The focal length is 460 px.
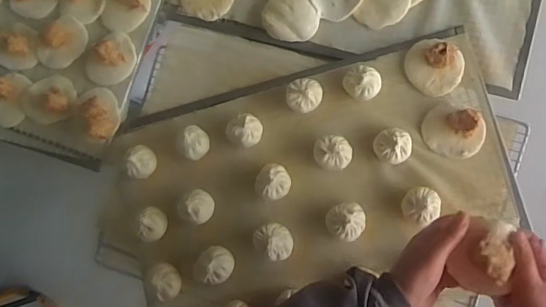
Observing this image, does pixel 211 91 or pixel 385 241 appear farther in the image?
pixel 211 91

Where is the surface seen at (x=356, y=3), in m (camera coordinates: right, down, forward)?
(0.137, -0.247, 0.754)

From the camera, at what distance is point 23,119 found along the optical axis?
83.6 centimetres

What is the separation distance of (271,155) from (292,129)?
0.053m

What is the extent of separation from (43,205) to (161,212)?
4.668 ft

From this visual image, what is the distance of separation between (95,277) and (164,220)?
1.262 meters

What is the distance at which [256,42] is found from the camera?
0.782 meters

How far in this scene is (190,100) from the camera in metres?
0.788

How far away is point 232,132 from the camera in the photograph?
28.94 inches

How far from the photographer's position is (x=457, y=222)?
48.3cm

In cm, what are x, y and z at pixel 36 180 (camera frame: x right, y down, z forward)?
(-99.0, 11.2, 191.8)

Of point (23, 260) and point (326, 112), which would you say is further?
point (23, 260)

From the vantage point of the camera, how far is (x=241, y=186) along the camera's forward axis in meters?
0.729

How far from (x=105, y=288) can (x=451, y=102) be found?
1.551m

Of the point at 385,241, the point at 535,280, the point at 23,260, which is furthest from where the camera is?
the point at 23,260

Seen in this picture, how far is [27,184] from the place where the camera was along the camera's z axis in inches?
74.94

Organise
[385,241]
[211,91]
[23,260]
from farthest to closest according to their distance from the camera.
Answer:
[23,260]
[211,91]
[385,241]

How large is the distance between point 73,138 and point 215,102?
0.265 meters

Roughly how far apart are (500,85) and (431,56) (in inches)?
4.47

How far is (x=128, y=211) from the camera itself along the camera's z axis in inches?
30.32

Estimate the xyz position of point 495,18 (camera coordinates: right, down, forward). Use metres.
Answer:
(0.353, -0.213, 0.724)

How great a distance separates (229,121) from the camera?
74.2 cm
